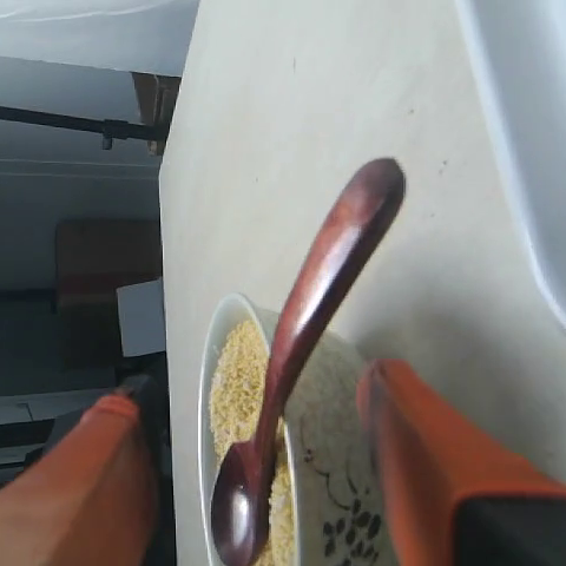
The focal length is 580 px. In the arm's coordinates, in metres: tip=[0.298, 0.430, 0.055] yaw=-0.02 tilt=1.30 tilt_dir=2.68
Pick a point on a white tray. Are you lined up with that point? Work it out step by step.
White tray: pixel (554, 61)
Spot straight below the gripper: (545, 409)
Error right in the picture ≈ 0.008 m
Error up in the picture ≈ 0.084 m
Picture right, in the arm's axes = (cos(yaw), sin(yaw)) = (cos(-0.02), sin(-0.02)) = (1.000, -0.020)
Picture up, in the arm's axes = (-sin(yaw), cos(yaw)) = (0.020, 1.000)
Move = error right × picture right + error up × picture up = 0.008 × (1.000, -0.020) + 0.084 × (0.020, 1.000) = (0.010, 0.084) m
New position = tip + move = (0.298, 0.430) + (0.010, 0.084) = (0.308, 0.514) m
Distance to move = √(0.010² + 0.084²) = 0.085 m
Lined up (within 0.02 m)? 0.085 ≥ 0.02, so no
